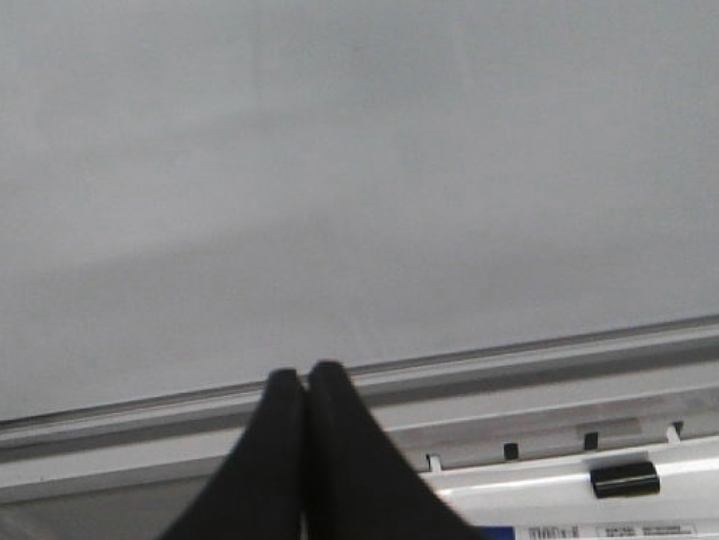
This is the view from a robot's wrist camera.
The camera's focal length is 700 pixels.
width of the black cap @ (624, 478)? About 0.017m.
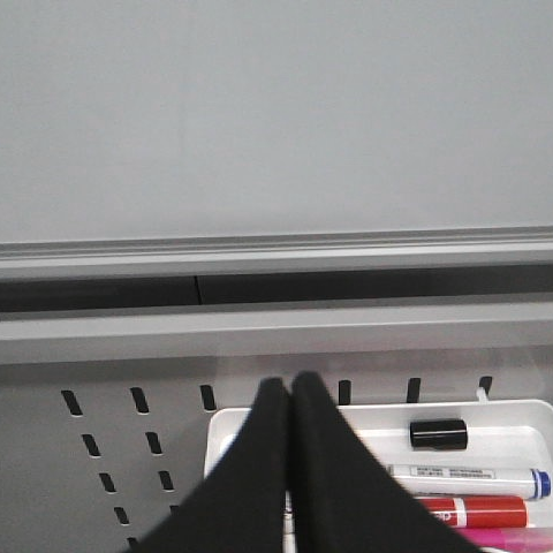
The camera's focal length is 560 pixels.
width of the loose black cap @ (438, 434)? About 0.019m.
